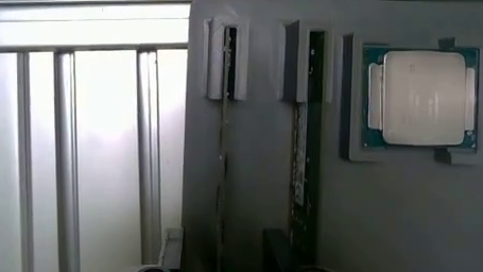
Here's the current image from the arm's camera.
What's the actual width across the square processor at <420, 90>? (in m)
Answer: 0.051m
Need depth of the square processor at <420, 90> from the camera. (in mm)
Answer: 185mm
